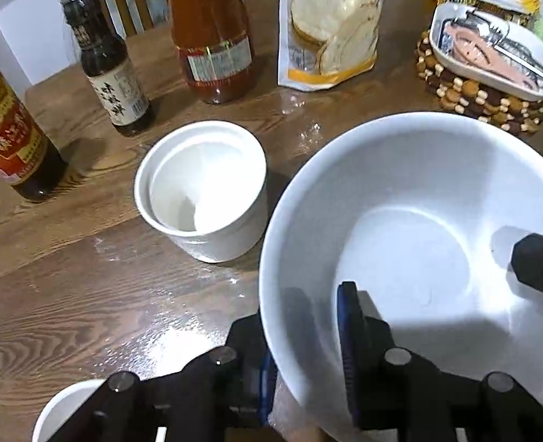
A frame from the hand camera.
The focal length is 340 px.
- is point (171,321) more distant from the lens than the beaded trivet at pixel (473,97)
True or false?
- False.
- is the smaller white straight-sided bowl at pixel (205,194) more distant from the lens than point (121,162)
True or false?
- False.
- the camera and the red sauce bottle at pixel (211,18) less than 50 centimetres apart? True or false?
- True.
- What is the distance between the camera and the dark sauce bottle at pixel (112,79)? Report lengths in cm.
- 24.1 centimetres.
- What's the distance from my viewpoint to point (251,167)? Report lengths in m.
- 0.198 metres.
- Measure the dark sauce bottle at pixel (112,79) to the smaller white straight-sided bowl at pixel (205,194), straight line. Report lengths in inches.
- 5.1 inches.
